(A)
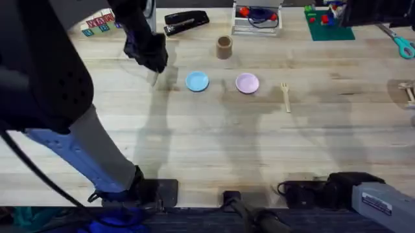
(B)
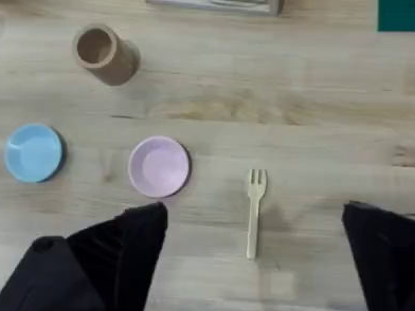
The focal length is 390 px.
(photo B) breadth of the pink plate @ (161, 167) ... 8.0cm
